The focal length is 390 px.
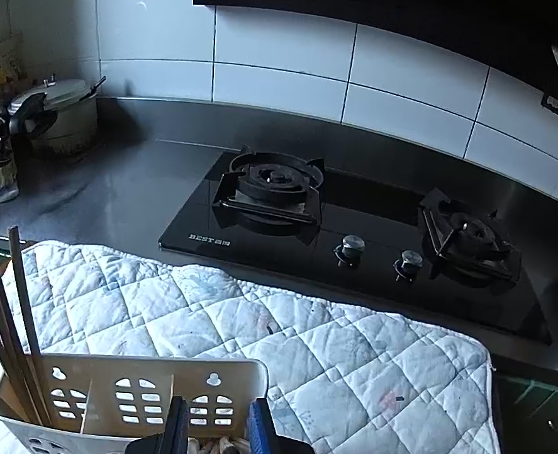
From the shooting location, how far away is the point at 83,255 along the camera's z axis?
55.2 cm

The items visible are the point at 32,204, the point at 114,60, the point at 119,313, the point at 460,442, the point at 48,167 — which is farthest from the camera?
the point at 114,60

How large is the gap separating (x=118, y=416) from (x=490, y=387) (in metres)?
0.475

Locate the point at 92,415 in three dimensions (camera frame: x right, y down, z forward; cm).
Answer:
(-14.3, 14.3, 24.9)

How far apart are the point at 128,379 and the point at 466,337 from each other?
0.490 meters

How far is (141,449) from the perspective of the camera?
0.080 m

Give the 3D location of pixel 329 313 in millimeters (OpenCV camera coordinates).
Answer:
(71, 117, 525)

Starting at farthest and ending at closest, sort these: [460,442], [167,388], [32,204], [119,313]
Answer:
1. [32,204]
2. [119,313]
3. [460,442]
4. [167,388]

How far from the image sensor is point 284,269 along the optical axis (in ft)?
2.068

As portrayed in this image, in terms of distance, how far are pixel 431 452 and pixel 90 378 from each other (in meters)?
0.368

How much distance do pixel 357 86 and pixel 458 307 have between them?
56.7 cm

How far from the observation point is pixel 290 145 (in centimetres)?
98.9

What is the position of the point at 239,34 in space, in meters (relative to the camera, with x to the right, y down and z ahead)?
(-0.077, -0.484, 0.882)

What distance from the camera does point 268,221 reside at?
737 millimetres

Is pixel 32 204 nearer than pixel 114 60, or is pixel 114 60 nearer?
pixel 32 204

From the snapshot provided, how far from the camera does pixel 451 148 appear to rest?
3.067ft

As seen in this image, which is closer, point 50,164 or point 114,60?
point 50,164

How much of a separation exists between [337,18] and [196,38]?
1.163 feet

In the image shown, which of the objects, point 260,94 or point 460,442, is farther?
point 260,94

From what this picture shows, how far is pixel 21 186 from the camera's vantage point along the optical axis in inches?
30.30

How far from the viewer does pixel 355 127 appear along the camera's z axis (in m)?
0.943

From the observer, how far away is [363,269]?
0.666 meters

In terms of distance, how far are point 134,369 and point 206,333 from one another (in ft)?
0.668
